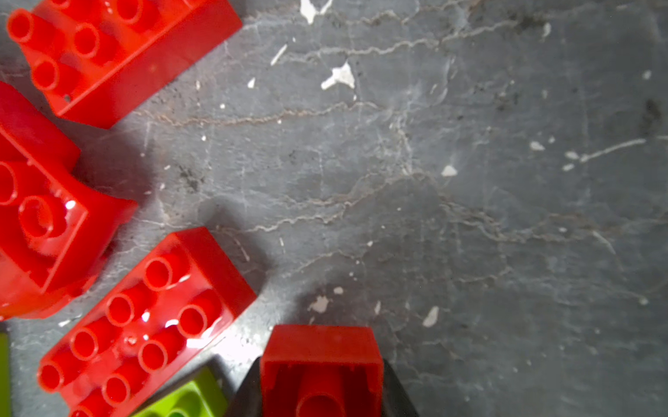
Input: What is the Euclidean distance between the spot at pixel (196, 82) and the spot at pixel (203, 212)? Report lengths in cm.
Output: approximately 4 centimetres
Input: distance from camera to the spot at pixel (245, 195)? Report lengths in cm.
Output: approximately 10 centimetres
Input: Estimate the distance between the camera and the spot at pixel (196, 82). Report lengths in cm.
Output: approximately 10 centimetres
Input: For the log: distance between the spot at pixel (345, 196) and the spot at pixel (133, 177)? Report lengths in cm.
Output: approximately 8 centimetres
Input: Give me the range from the camera to the spot at pixel (428, 12). Report lengths in cm.
Output: approximately 9 centimetres
Input: How far does the spot at pixel (345, 196) lie from the point of view of this shot? Report lengths in cm.
Output: approximately 10 centimetres
Input: need distance the spot at pixel (245, 195) to the spot at pixel (428, 12)
Report lengths in cm.
Output: approximately 8 centimetres
